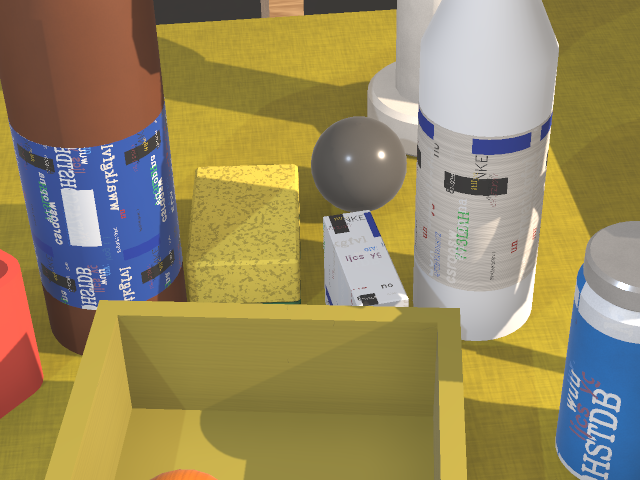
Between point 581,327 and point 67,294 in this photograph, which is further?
point 67,294

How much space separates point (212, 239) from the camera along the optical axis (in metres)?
0.801

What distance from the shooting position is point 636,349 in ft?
2.011

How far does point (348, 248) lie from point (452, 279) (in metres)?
0.066

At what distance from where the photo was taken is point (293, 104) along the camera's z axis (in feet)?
3.300

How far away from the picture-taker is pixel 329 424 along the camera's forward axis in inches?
28.44

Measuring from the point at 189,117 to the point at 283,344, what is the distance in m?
0.344

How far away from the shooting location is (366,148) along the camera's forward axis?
2.773ft

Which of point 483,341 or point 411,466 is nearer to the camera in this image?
point 411,466

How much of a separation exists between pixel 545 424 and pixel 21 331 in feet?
1.001

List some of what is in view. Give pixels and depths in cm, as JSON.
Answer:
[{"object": "ball", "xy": [358, 164], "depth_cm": 84.4}]

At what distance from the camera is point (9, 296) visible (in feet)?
2.309

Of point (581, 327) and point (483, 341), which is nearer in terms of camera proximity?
point (581, 327)

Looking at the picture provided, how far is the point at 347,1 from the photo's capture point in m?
3.049

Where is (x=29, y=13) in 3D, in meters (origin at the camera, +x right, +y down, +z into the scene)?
(-0.146, -0.114, 0.633)

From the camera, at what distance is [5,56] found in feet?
2.166

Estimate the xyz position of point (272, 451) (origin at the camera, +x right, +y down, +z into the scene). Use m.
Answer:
(-0.027, 0.119, 0.707)

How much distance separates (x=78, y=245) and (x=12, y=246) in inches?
6.42
